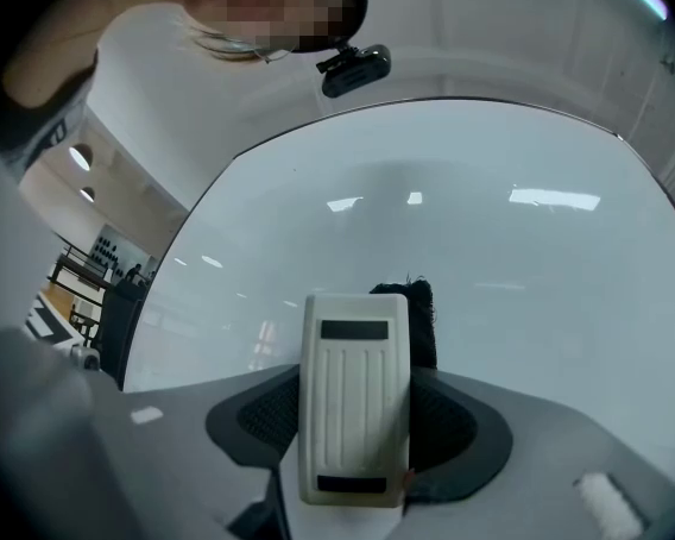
closest to lens, the eraser seen at (354, 413) or point (243, 154): eraser seen at (354, 413)
real distance the eraser seen at (354, 413) to point (389, 277) (centimeters): 9.6
distance camera to point (306, 259) (centimeters): 18.2
point (416, 264) → point (489, 387) length (centimeters): 9.8
sensor-to-point (509, 375) distance (centimeters): 6.7
